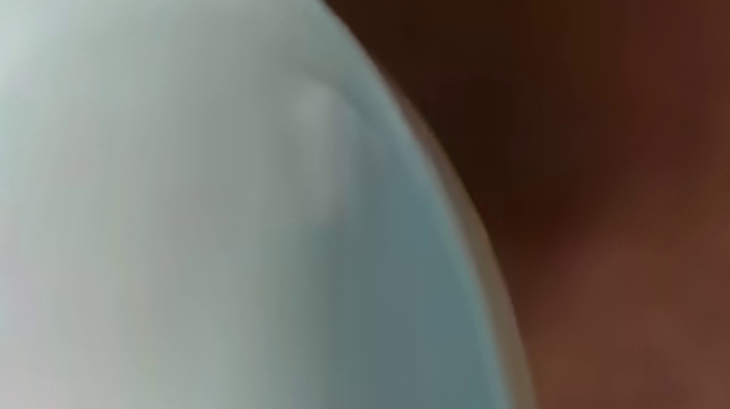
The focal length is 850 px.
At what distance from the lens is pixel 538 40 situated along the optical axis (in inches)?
8.94

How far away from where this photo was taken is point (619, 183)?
0.697 feet

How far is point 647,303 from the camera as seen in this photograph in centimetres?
20.7

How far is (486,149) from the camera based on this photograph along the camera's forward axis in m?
0.233

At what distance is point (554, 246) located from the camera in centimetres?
22.1

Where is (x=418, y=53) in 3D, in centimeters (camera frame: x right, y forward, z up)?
(1.6, 24.6, 4.3)

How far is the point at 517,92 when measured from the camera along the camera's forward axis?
229mm

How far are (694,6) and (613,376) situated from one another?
0.097 metres

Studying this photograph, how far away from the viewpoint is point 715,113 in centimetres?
20.1

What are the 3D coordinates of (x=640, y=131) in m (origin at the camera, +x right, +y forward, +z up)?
(0.071, 0.211, 0.019)

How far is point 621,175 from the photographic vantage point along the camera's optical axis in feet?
0.697

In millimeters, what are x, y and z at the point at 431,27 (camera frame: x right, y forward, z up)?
(20, 244, 51)

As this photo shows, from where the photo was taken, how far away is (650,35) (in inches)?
8.31
